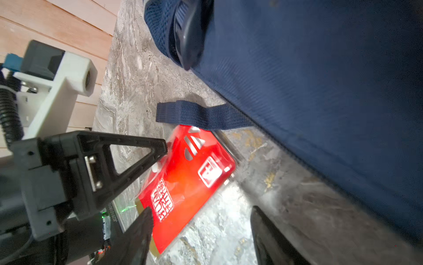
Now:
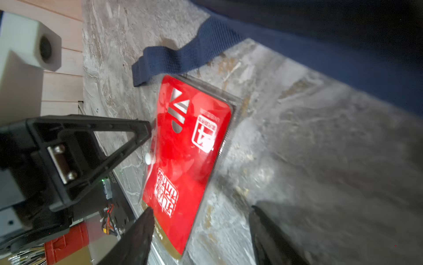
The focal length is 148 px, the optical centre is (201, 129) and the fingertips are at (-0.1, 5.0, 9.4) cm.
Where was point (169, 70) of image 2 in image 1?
[198, 124]
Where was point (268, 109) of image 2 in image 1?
[292, 188]
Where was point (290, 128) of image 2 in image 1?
[312, 209]
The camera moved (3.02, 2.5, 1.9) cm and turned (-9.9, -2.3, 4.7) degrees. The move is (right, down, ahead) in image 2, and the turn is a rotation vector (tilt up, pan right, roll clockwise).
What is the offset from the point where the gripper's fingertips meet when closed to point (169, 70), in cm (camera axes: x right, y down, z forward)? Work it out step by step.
Match in image 1: (198, 124)
Lens distortion: small, but non-square pixels can throw off triangulation
Depth ≈ 12.4 cm
Right of the camera ≈ -2.7 cm
Down from the camera ≈ -4.6 cm
From the fingertips = (right, down, depth) - fingertips = (-2.7, -4.6, 12.4) - (-0.1, 5.0, 9.4) = (-2.6, -9.6, 3.0) cm
Between the fingers? no
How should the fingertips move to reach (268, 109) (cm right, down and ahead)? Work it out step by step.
Match in image 1: (292, 188)
Lens distortion: small, but non-square pixels can throw off triangulation
Depth ≈ 8.3 cm
Right of the camera = (x - centre x) · depth / focal length = (268 - 201) · 8.3 / 148 = 3.8 cm
Down from the camera = (y - centre y) · depth / focal length = (109 - 129) · 8.3 / 148 = -1.1 cm
From the fingertips = (right, down, depth) - fingertips = (3.8, -1.1, 8.3) - (-0.1, 5.0, 9.4) = (3.9, -6.1, -1.1) cm
Between the fingers? no
